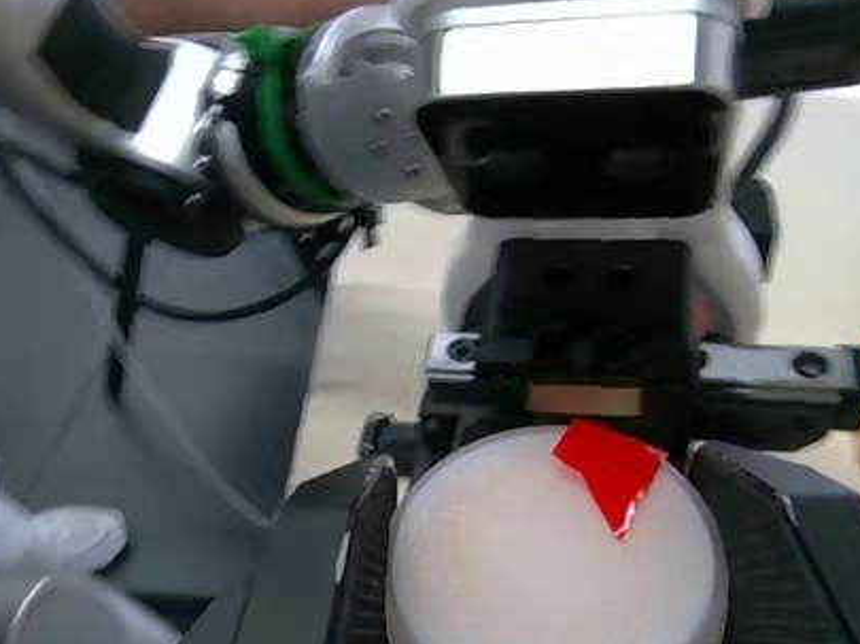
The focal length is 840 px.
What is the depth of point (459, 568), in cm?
8.6
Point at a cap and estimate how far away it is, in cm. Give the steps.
Pixel: (557, 640)
Edges: (389, 623), (723, 623)
Size in the image = 723 - 389 = 334 px
Real size: about 3.3 cm
Depth = focal length * real size / size in the image = 840 * 3.3 / 334 = 8.3 cm
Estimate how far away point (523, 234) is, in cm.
14.5
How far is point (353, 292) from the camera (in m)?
0.42
